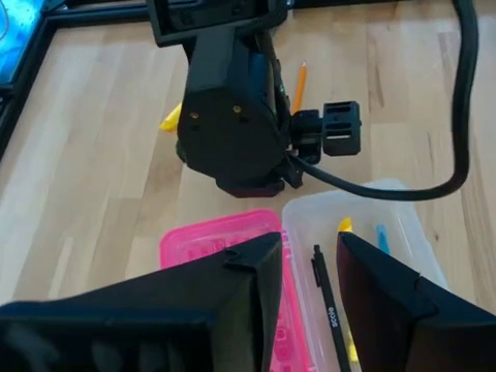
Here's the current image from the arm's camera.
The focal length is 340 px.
Is the black pen at pixel 327,301 right of the gripper or left of it? Answer in a sentence.

Horizontally, the black pen at pixel 327,301 is offset from the gripper to the right.

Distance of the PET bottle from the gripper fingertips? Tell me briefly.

I can't spot any PET bottle.

